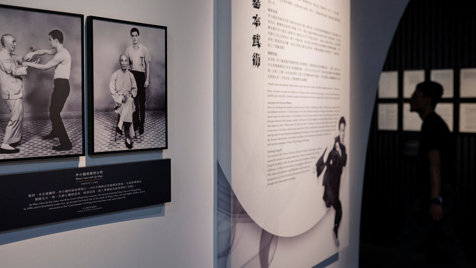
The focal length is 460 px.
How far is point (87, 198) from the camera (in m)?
1.649
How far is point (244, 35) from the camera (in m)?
2.073
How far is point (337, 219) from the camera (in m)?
3.001
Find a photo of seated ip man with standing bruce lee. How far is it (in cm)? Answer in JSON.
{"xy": [126, 86], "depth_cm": 175.6}
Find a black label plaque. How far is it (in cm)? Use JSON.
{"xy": [69, 193], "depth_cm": 160.7}
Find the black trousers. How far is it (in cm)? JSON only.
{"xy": [424, 227], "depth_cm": 374.4}
